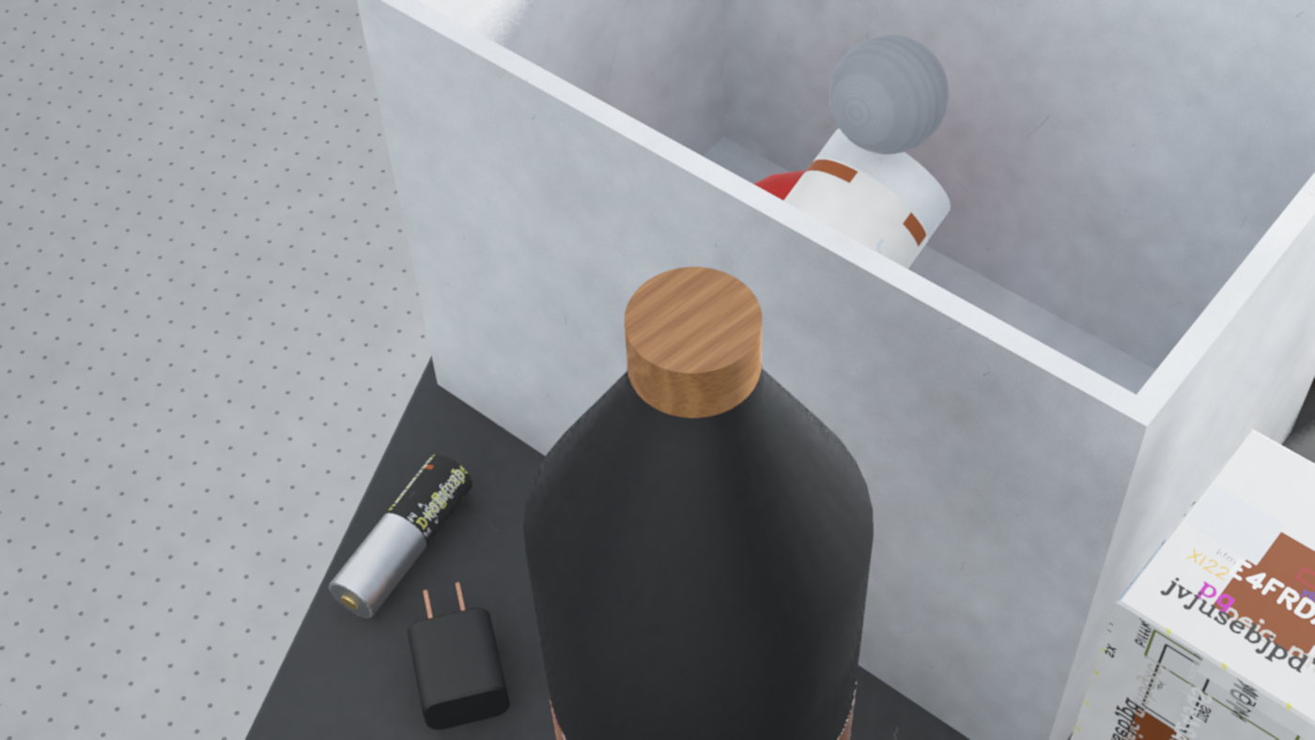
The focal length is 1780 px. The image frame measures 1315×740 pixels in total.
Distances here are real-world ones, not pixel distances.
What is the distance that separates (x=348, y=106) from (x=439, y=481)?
1.439 metres

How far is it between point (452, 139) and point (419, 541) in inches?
6.73

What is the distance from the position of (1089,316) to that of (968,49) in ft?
0.441

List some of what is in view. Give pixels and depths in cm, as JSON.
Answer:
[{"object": "plug", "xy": [457, 667], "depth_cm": 66.1}, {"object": "bottle", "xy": [699, 539], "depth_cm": 40.6}]

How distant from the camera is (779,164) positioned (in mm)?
841

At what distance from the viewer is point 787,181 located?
2.378 feet

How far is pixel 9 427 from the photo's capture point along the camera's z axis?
180.9cm

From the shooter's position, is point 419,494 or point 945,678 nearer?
point 945,678

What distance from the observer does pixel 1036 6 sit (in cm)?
67.1

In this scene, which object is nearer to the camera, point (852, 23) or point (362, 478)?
point (852, 23)

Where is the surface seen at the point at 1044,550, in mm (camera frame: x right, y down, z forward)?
(119, 56, 548)

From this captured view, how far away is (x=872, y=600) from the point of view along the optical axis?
64.1 cm

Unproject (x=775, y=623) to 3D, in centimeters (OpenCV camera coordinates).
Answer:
(2.8, 6.0, 41.9)

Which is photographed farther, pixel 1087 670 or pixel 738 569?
pixel 1087 670

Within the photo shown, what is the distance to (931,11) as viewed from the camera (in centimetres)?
71.0

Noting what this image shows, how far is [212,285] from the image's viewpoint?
6.294 feet

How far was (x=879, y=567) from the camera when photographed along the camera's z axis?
622mm

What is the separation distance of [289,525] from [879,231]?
46.25 inches
